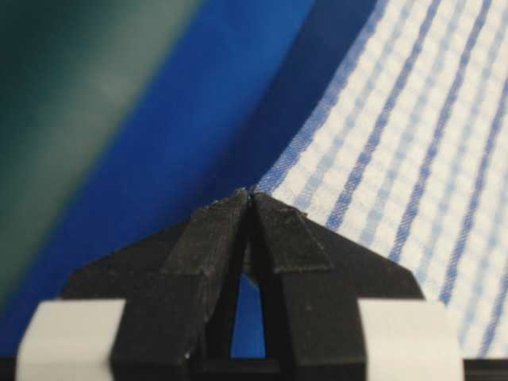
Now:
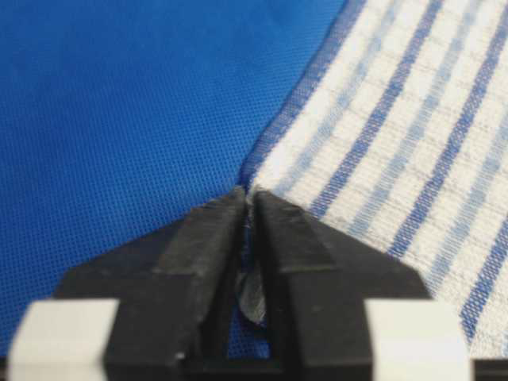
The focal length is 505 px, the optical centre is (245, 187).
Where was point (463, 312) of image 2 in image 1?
out of view
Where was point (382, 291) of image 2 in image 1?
on the gripper
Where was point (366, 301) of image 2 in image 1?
on the gripper
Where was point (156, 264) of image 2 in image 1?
on the gripper
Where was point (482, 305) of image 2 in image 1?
out of view
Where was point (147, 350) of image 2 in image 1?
on the gripper
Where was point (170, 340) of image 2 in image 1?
on the gripper
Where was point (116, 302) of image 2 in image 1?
on the gripper
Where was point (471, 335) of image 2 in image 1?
out of view
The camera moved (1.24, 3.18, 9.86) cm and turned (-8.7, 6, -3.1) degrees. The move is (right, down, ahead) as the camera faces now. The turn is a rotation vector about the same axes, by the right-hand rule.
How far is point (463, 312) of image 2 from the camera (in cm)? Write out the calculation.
Match in image 1: out of view, so can't triangulate
Depth ≈ 13.7 cm
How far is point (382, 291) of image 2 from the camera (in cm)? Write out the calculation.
Match in image 1: it moves with the camera, so can't triangulate
Depth ≈ 7.8 cm
